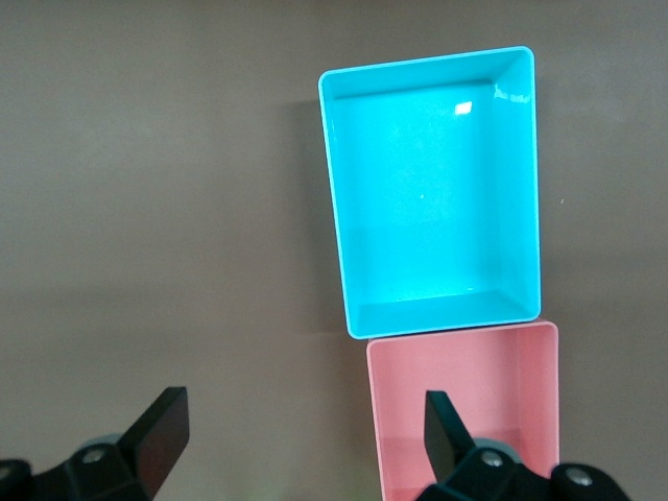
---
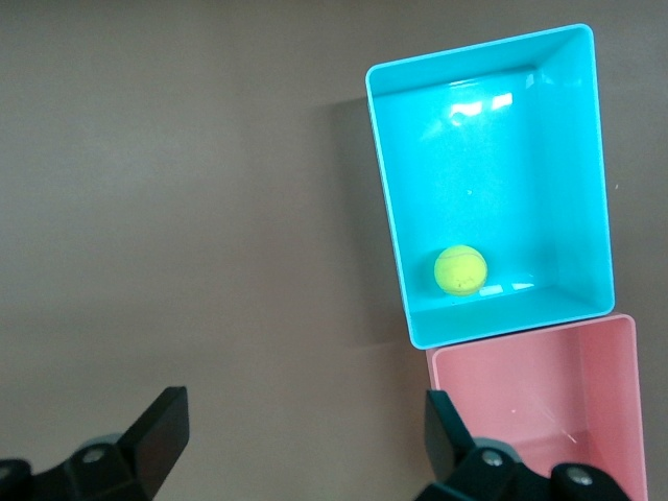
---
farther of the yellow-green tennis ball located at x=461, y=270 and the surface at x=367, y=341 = surface at x=367, y=341
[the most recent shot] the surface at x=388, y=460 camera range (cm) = 59.6
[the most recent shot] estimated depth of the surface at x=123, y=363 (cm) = 57.8
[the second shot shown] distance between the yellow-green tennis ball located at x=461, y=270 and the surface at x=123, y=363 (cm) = 48.7
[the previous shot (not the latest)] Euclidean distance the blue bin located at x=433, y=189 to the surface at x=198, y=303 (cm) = 38.4
